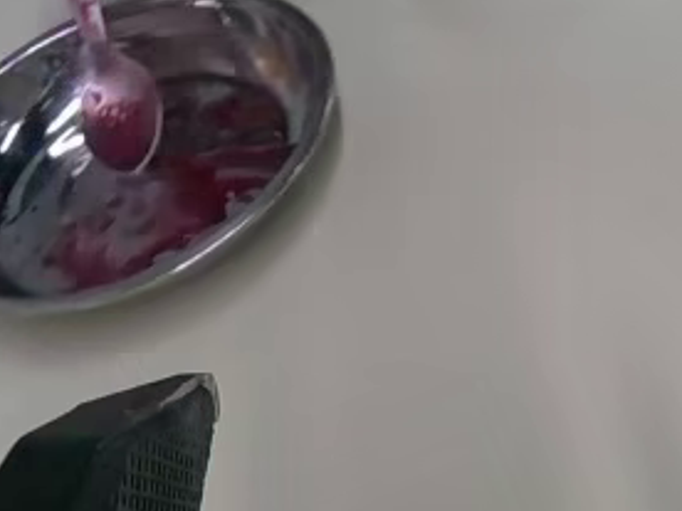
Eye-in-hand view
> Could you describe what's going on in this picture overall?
A shiny round dish sits at the upper left of a plain, pale surface, with a spoon resting in it and dark red smears across its inside. A black, textured gripper finger pokes in from the lower left corner. The rest of the surface is mostly empty.
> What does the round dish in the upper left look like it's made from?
It looks like shiny metal, probably stainless steel.
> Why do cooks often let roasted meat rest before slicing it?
Resting helps the meat hold on to its juices, so less runs out when it's cut.
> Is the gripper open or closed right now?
I can't tell for sure, because only one dark, textured finger is visible at the lower left.
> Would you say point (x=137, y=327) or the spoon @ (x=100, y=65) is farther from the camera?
the spoon @ (x=100, y=65)
